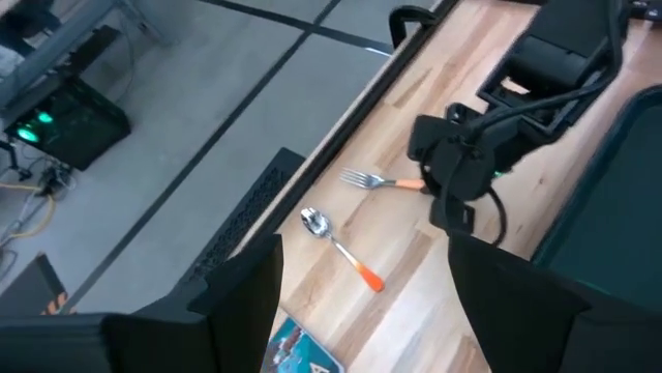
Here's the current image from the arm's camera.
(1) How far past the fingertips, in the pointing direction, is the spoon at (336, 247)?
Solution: 363 mm.
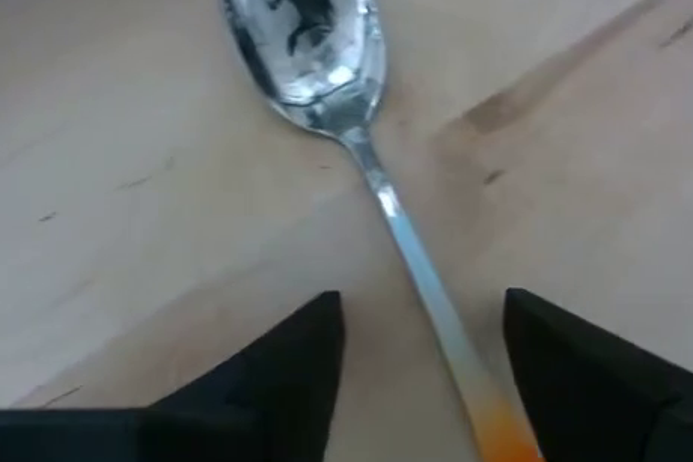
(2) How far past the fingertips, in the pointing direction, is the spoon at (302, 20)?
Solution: 16 mm.
